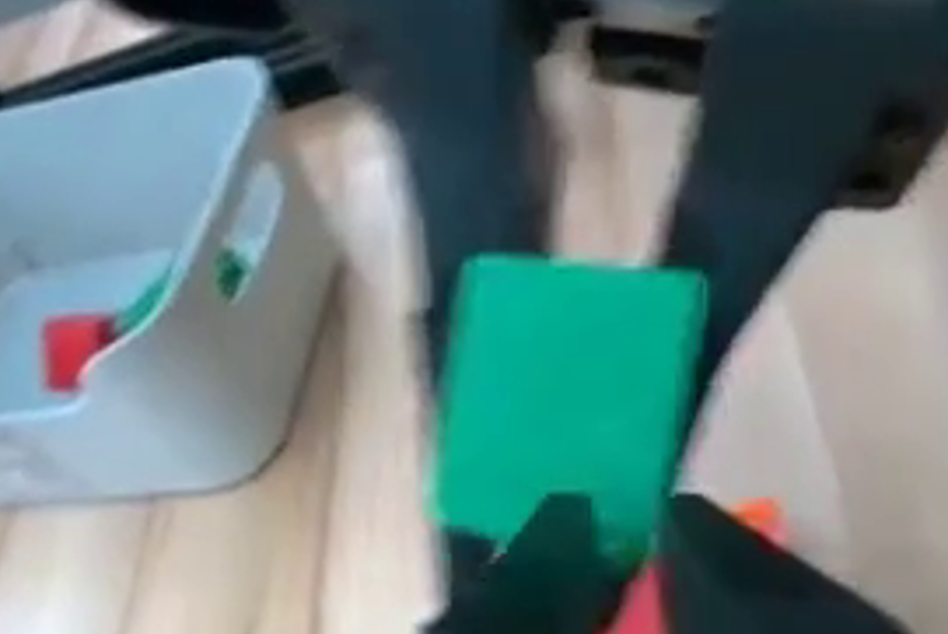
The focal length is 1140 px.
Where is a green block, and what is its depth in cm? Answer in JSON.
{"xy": [571, 348], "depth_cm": 12.4}
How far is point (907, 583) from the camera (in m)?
0.290
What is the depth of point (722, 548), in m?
0.091
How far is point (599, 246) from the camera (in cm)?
40.5
